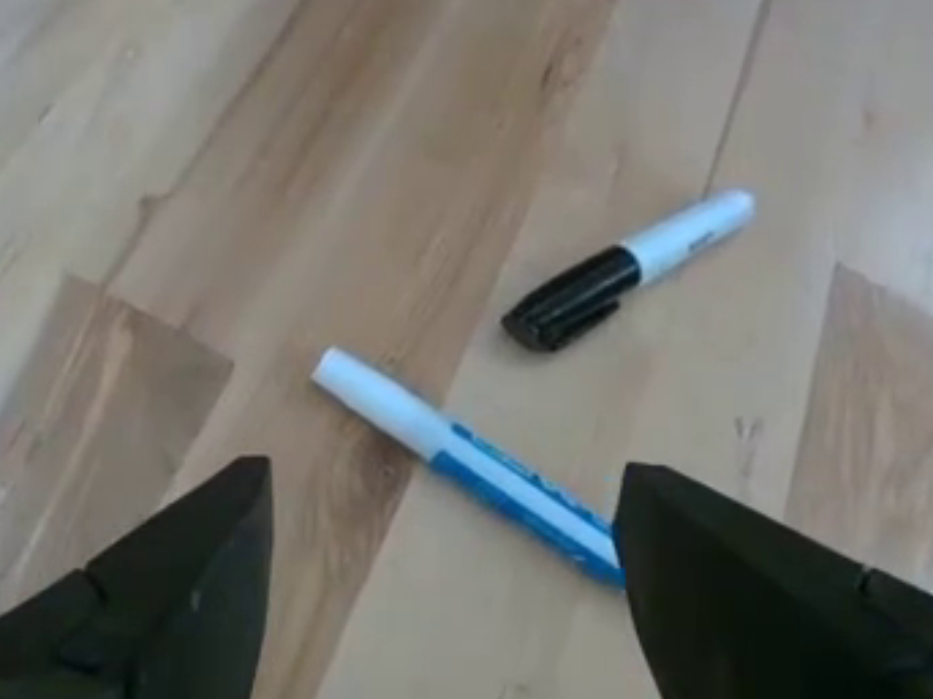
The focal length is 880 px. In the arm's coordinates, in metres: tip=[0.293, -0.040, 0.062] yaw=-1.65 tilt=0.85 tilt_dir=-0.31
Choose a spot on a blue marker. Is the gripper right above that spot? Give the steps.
Blue marker: pixel (463, 458)
Where the gripper would land: (328, 610)
Gap right in the image ≈ 0.026 m
Gap up in the image ≈ 0.030 m
Image right, in the arm's axes = (cos(yaw), sin(yaw)) = (cos(-1.65), sin(-1.65)) = (-0.079, -0.997)
Image up, in the arm's axes = (-sin(yaw), cos(yaw)) = (0.997, -0.079)
Move = gap right * image right + gap up * image up = 0.026 * (-0.079, -0.997) + 0.030 * (0.997, -0.079) = (0.028, -0.028) m
New position = tip + move = (0.293, -0.040) + (0.028, -0.028) = (0.321, -0.068) m
Length of the move = sqrt(0.028^2 + (-0.028)^2) = 0.040 m
Lined up (within 0.02 m)? 0.040 >= 0.02, so no
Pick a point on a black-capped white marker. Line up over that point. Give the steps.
Black-capped white marker: pixel (567, 308)
Where the gripper would land: (328, 610)
Gap right in the image ≈ 0.052 m
Gap up in the image ≈ 0.068 m
Image right, in the arm's axes = (cos(yaw), sin(yaw)) = (cos(-1.65), sin(-1.65)) = (-0.079, -0.997)
Image up, in the arm's axes = (-sin(yaw), cos(yaw)) = (0.997, -0.079)
Move = gap right * image right + gap up * image up = 0.052 * (-0.079, -0.997) + 0.068 * (0.997, -0.079) = (0.064, -0.057) m
New position = tip + move = (0.293, -0.040) + (0.064, -0.057) = (0.357, -0.097) m
Length of the move = sqrt(0.064^2 + (-0.057)^2) = 0.086 m
Lined up before the move (within 0.02 m)? 0.086 >= 0.02, so no
